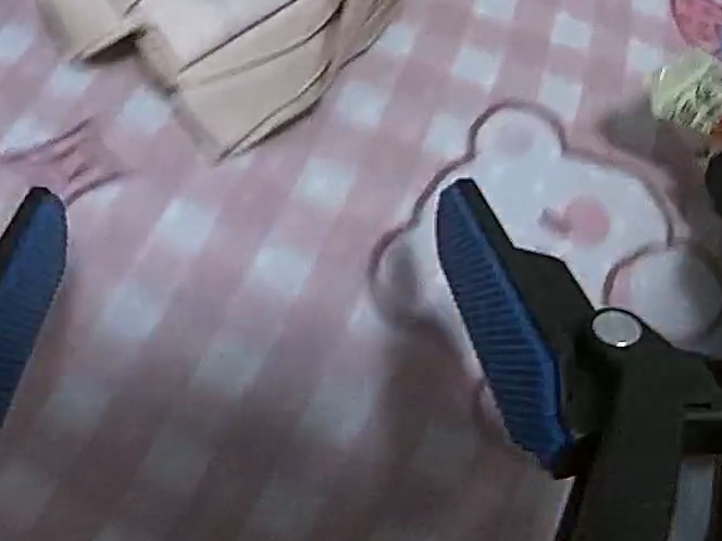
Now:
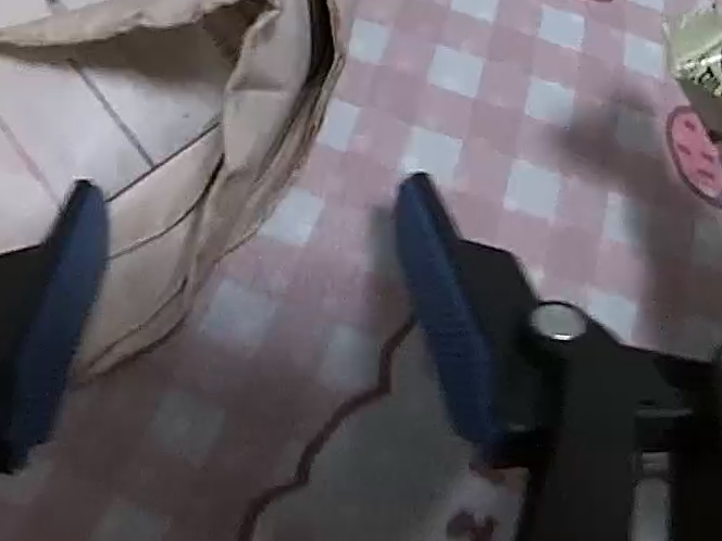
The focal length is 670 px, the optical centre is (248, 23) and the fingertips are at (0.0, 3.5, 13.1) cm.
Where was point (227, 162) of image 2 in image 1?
out of view
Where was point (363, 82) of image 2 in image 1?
out of view
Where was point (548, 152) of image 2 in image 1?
[582, 8]
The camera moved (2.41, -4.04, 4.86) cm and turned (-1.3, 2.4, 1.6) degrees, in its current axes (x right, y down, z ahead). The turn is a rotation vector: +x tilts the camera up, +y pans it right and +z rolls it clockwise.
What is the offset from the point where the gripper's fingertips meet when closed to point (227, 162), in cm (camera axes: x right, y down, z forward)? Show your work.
Same point in image 1: out of view, so can't triangulate
Depth ≈ 11.0 cm
Right of the camera = (x - centre x) × depth / focal length = (227 - 248) × 11.0 / 670 = -0.3 cm
Down from the camera = (y - centre y) × depth / focal length = (162 - 23) × 11.0 / 670 = 2.3 cm
Offset = (right, down, depth) - fingertips = (-0.3, 2.3, 11.0) - (0.0, 3.5, 13.1) = (-0.3, -1.2, -2.1) cm
If I closed now, would that point be between the fingertips? maybe
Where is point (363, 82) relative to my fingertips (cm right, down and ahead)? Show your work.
Same point in image 1: out of view, so can't triangulate
Depth ≈ 15.3 cm
Right of the camera = (x - centre x) × depth / focal length = (363 - 248) × 15.3 / 670 = 2.6 cm
Down from the camera = (y - centre y) × depth / focal length = (82 - 23) × 15.3 / 670 = 1.3 cm
Offset = (right, down, depth) - fingertips = (2.6, 1.3, 15.3) - (0.0, 3.5, 13.1) = (2.6, -2.2, 2.2) cm
If I closed now, would that point be between the fingertips? no
